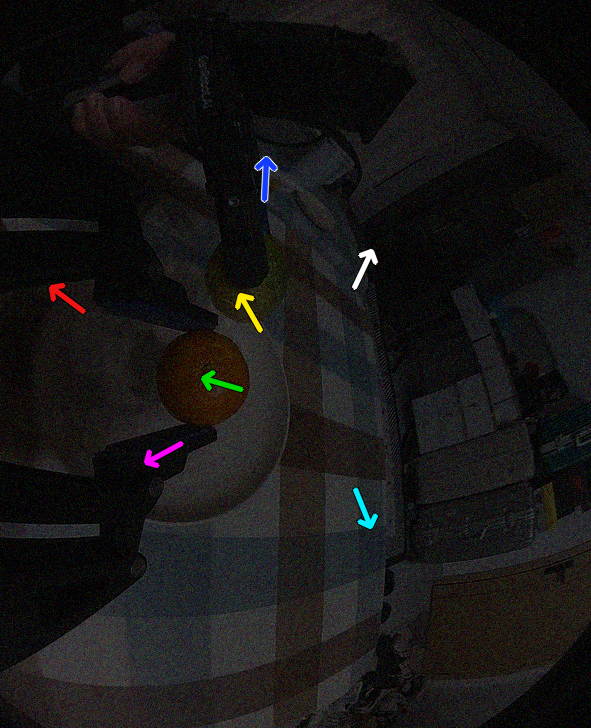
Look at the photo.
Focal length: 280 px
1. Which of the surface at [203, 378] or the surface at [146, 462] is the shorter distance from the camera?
the surface at [146, 462]
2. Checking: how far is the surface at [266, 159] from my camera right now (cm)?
77.1 centimeters
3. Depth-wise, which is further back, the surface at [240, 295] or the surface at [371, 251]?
the surface at [371, 251]
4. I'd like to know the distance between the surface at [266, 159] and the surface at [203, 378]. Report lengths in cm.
102.1 centimeters
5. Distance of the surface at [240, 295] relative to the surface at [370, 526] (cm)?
32.1 centimeters
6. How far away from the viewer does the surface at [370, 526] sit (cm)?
30.9 centimeters
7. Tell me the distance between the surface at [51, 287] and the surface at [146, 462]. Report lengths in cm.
17.1 centimeters
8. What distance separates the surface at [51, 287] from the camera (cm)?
14.7 centimeters
